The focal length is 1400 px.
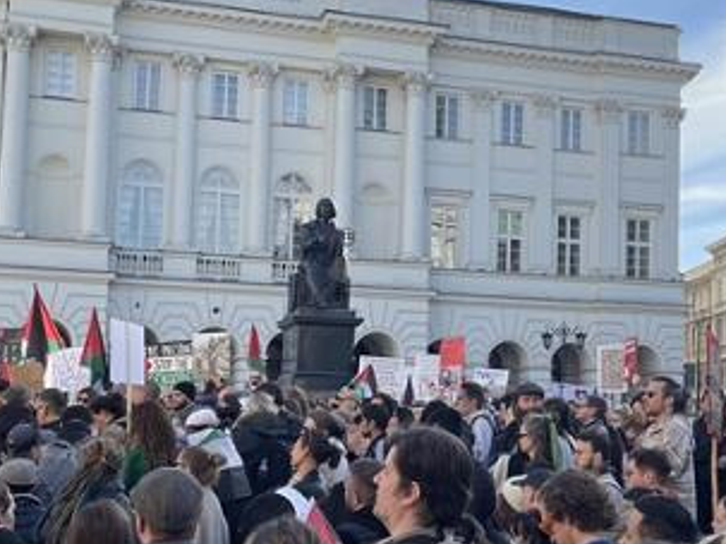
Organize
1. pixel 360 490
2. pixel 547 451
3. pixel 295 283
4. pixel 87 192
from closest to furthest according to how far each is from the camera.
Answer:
pixel 360 490
pixel 547 451
pixel 295 283
pixel 87 192

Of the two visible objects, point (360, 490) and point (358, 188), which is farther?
point (358, 188)

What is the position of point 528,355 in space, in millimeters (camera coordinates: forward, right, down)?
(50705, 5985, 3044)

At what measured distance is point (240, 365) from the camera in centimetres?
4629

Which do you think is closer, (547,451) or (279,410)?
(547,451)

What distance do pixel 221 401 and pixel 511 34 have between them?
39.5 meters

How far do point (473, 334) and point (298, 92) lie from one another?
10.6m

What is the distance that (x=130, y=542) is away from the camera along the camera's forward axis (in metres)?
5.73

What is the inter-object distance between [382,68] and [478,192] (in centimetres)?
592

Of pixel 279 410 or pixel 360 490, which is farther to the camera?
pixel 279 410

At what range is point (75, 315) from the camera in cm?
4491

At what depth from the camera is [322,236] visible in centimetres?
2307

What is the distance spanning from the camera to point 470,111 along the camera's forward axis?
51.4 meters

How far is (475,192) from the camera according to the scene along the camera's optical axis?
5126 centimetres

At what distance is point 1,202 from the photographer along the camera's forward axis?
4546 cm

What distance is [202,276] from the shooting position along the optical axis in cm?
4702

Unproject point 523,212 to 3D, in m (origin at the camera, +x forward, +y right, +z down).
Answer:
(52.06, 5.98, -2.23)

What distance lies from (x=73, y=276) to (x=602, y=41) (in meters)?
21.8

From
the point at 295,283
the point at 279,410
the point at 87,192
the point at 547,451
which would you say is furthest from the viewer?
the point at 87,192

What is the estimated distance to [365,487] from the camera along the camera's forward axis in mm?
7005

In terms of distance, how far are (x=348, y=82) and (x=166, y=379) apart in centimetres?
2865

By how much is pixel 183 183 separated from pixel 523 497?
136 feet

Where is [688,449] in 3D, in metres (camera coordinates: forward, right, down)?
(9.60, 2.25, 1.23)
